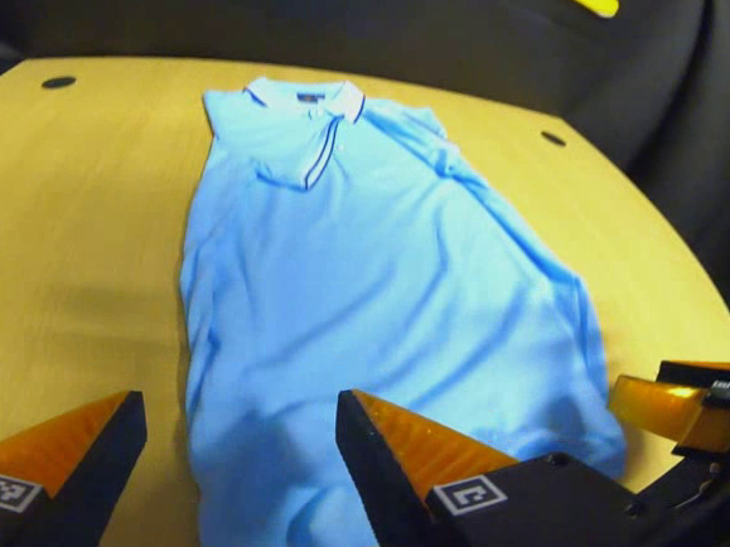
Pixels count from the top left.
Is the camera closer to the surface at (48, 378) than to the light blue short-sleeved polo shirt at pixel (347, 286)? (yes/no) Yes
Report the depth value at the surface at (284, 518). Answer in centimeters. I'd say 16.1 cm.
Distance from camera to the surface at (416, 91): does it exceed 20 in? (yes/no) Yes
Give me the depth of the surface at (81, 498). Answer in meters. Approximately 0.067 m.
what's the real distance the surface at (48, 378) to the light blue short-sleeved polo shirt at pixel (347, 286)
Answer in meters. Roughly 0.200 m.
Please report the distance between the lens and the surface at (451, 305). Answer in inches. Maybe 11.5 in.
